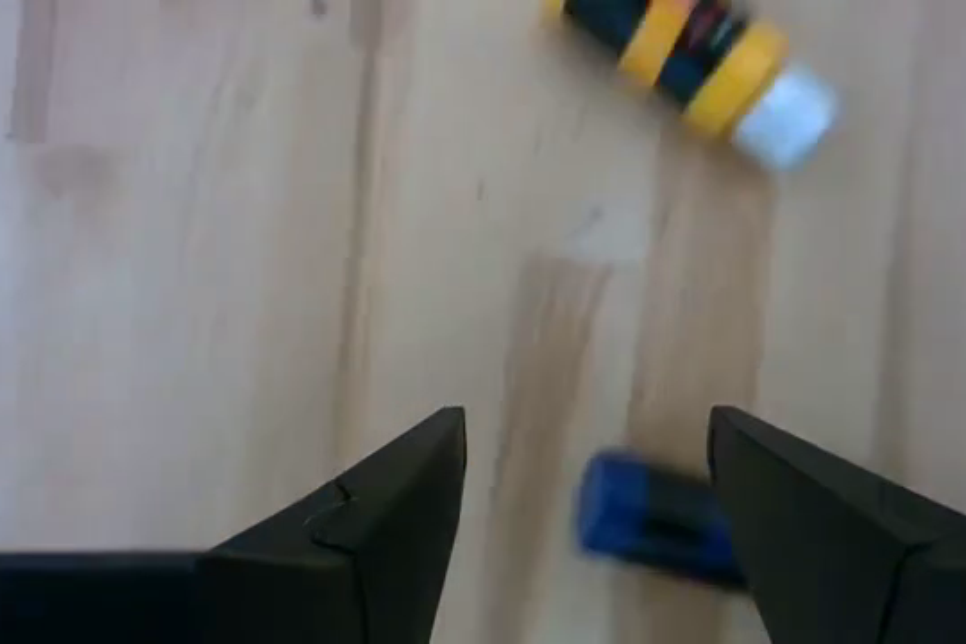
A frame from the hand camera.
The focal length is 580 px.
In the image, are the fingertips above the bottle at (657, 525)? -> Yes.
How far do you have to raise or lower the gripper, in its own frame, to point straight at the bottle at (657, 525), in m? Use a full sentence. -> For the arm to point straight at the bottle at (657, 525), its up/down shift in the tool frame is 0.06 m down.
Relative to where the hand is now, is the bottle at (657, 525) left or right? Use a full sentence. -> To grasp the bottle at (657, 525), the jaws have to slide right.
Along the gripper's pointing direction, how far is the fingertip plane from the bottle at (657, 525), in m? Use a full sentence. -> The forward distance from the fingertips along the tool axis to the bottle at (657, 525) is 0.04 m.
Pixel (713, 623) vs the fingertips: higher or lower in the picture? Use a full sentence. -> In the picture, pixel (713, 623) appears lower than the fingertips.
